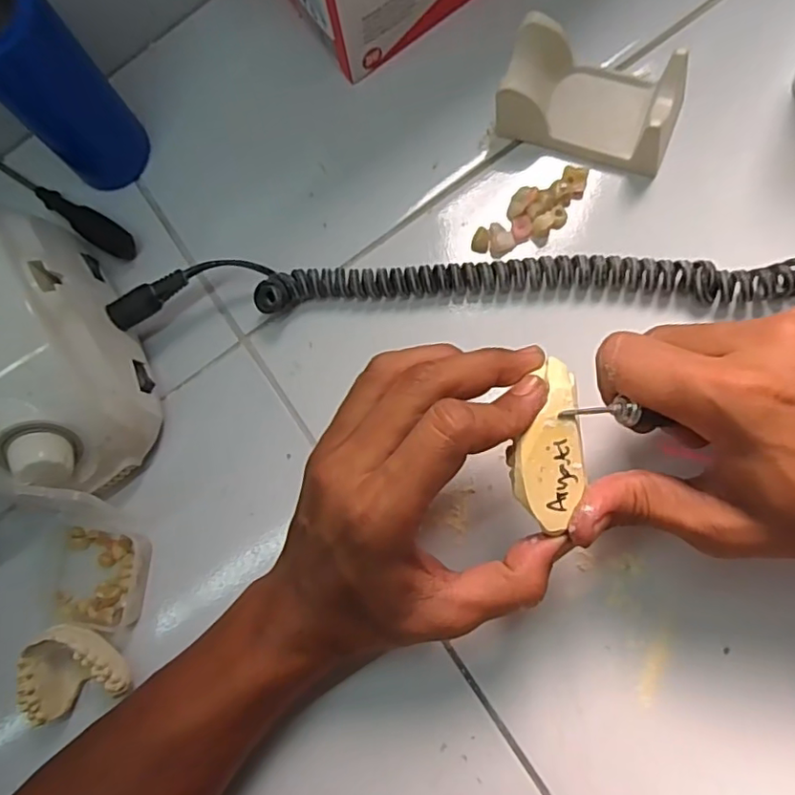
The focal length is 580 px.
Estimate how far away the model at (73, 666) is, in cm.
31.0
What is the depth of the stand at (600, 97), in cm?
29.8
